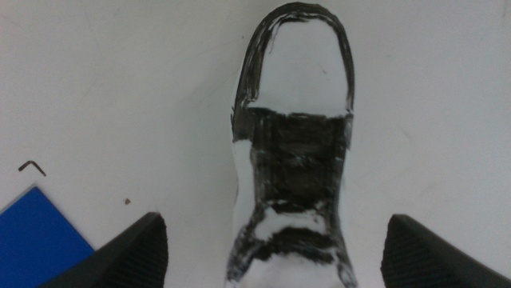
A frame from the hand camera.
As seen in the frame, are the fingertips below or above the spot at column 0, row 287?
above
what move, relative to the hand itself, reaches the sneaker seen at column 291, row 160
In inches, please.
0.3 to the right / 0.5 up / 1.3 forward
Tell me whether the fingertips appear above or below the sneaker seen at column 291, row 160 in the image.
below
